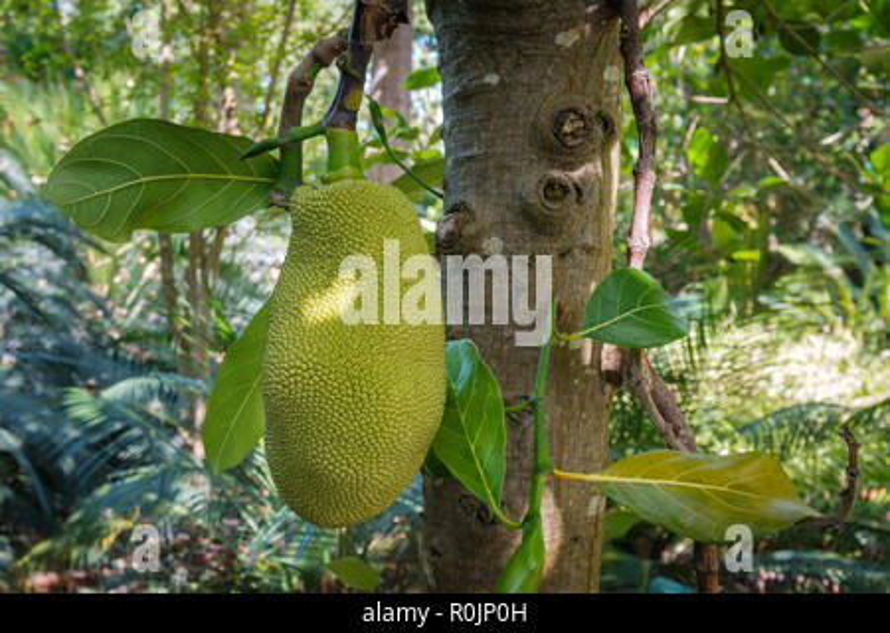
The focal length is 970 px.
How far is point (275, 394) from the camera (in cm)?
88.3
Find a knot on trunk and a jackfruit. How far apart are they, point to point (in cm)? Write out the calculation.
Knot on trunk: pixel (572, 129), depth ~ 104.0 cm
Jackfruit: pixel (341, 364), depth ~ 86.6 cm
Gap across the image ~ 33.6 cm
Depth gap = 104.0 - 86.6 = 17.4 cm
Straight-line distance = sqrt(gap across the image**2 + depth gap**2) = sqrt(33.6**2 + 17.4**2) = 37.8 cm
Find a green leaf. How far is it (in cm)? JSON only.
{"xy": [705, 493], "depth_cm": 87.8}
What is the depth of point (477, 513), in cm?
104.4
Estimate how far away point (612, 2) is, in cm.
105.1
